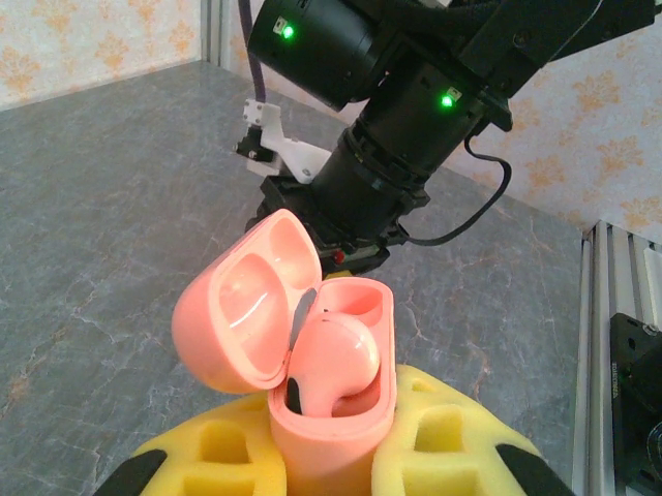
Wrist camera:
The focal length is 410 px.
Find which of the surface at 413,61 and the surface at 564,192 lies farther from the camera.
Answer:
surface at 564,192
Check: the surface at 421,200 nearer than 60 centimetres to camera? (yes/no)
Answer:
yes
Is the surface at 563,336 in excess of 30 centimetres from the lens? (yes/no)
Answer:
yes
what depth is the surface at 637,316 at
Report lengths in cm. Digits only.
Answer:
46.1
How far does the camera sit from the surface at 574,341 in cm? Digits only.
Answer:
40.9
